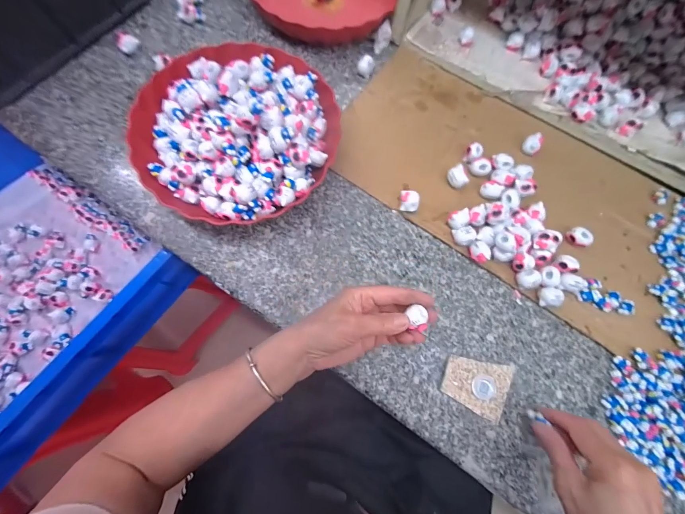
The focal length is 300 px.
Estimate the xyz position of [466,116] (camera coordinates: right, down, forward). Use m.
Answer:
(0.181, -0.205, 0.439)

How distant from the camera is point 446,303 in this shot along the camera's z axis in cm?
36.8

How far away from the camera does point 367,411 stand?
43.4 cm

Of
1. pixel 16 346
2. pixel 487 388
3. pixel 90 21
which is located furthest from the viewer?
pixel 16 346

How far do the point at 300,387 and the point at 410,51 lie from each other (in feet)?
1.73

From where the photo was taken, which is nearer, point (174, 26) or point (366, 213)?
point (366, 213)

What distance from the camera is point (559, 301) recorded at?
35.1 cm

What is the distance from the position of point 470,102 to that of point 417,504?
0.55 m

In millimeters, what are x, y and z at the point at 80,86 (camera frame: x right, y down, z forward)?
(-359, -233, 412)

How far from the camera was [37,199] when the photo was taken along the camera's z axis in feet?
1.92

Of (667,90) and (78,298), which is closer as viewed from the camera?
(667,90)

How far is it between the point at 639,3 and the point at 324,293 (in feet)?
2.07

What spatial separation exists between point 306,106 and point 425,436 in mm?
406

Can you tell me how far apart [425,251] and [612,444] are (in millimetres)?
243

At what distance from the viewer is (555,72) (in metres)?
0.45

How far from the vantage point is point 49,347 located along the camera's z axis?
513 mm

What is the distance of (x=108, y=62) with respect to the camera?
1.403 ft

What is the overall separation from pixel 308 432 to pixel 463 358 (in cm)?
23.2

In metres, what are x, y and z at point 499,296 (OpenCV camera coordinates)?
(0.194, 0.048, 0.373)

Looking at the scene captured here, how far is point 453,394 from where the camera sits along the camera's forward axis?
1.096 ft

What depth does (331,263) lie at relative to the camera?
372mm

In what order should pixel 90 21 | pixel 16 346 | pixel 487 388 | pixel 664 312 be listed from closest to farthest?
pixel 487 388, pixel 664 312, pixel 90 21, pixel 16 346

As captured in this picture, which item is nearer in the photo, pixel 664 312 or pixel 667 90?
pixel 664 312
